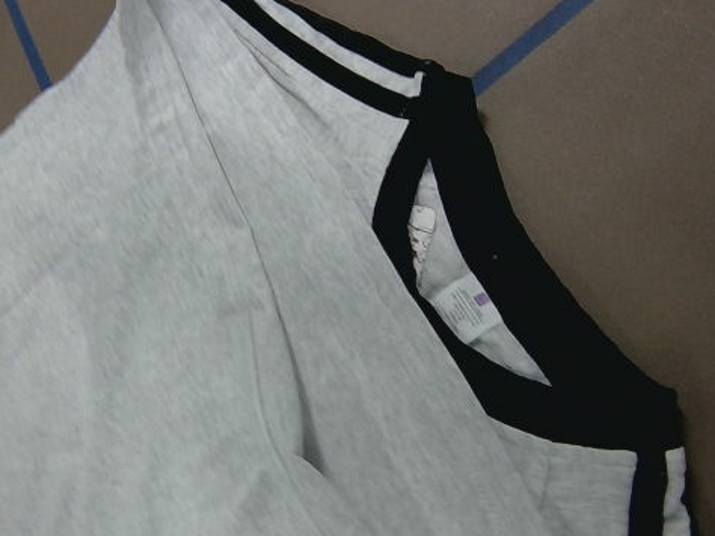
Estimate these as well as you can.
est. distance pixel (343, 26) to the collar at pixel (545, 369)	20.4 centimeters.
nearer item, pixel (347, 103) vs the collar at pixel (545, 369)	The collar at pixel (545, 369).
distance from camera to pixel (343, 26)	36.4 centimeters.
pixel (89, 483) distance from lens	38.5 centimeters.
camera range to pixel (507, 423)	28.8 centimeters.
